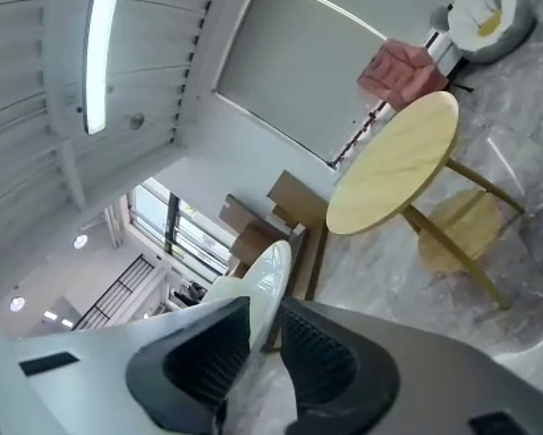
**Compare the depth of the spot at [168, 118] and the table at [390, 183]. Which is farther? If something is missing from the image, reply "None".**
From the camera's viewpoint, the farther of the spot at [168, 118] and the table at [390, 183] is the spot at [168, 118].

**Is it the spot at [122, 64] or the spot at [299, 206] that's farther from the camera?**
Ranking the spot at [122, 64] and the spot at [299, 206] by depth, the farther comes out as the spot at [299, 206].

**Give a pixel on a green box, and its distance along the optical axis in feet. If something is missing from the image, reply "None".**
None

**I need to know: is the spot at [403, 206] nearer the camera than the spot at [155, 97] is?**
Yes

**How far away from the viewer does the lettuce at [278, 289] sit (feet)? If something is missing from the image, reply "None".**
None

